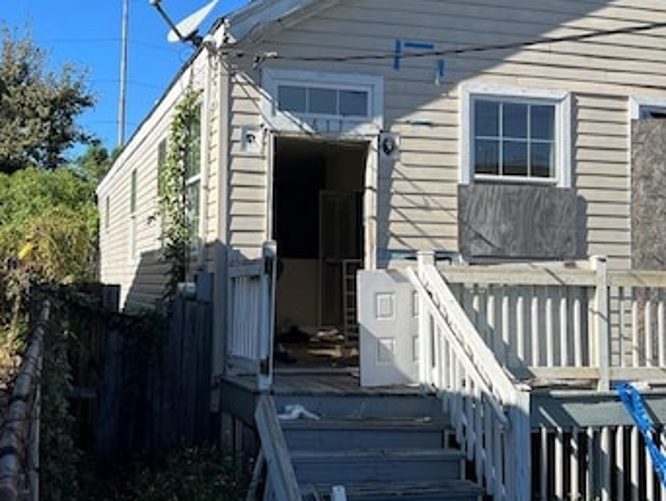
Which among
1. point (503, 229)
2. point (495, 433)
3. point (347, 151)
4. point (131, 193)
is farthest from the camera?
point (131, 193)

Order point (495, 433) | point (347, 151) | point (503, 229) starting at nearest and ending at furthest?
point (495, 433)
point (503, 229)
point (347, 151)

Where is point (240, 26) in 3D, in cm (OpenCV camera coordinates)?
(-79, -191, 815)

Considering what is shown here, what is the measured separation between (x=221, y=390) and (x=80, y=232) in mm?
12752

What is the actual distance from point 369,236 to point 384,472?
2.86 meters

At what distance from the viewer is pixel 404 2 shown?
29.5ft

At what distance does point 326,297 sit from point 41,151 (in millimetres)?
21537

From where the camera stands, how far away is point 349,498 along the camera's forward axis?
236 inches

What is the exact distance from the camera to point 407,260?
8.87 m

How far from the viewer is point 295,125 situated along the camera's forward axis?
8601 mm

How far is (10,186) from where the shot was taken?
22.4 m

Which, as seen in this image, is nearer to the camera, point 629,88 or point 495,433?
point 495,433

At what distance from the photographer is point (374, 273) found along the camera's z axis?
7585mm

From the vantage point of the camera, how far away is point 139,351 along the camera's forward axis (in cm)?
829

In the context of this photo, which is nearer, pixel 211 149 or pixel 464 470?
pixel 464 470

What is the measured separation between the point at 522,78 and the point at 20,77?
2502cm

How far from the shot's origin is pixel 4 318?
18548 millimetres

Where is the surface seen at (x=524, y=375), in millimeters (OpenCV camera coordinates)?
(1406, 910, 7298)

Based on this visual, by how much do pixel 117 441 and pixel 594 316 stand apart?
13.2 feet

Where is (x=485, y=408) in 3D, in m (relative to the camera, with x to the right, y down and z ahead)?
(0.99, 1.02, 6.43)

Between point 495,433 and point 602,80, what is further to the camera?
point 602,80

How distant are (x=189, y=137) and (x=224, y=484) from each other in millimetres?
4102

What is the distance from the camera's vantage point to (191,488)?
6.71 metres
